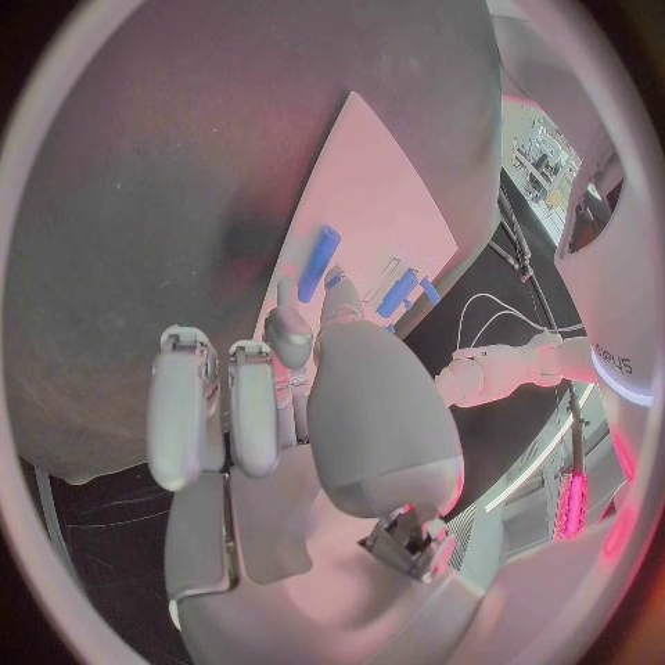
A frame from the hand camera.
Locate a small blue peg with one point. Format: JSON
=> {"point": [320, 258]}
